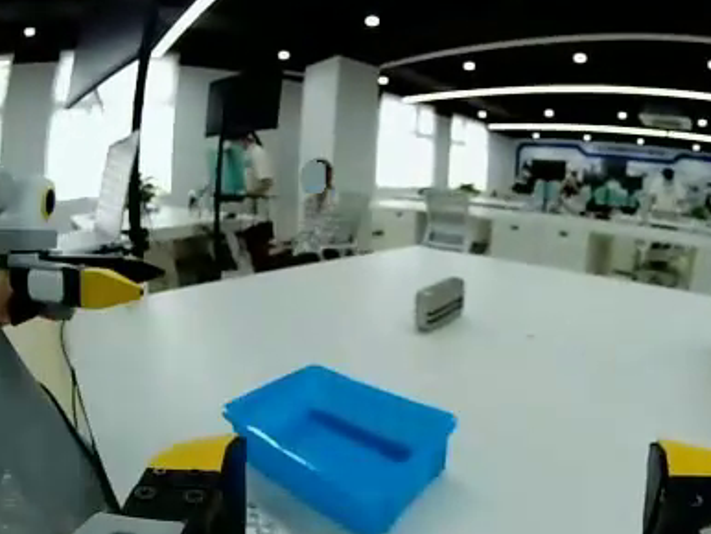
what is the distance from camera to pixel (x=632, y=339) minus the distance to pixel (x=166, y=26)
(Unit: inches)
-98.0 inches
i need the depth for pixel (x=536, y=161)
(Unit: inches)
194.1 inches
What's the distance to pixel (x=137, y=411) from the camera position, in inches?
14.5 inches
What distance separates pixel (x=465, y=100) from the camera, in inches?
193.2 inches
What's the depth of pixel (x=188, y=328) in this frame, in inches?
24.1 inches
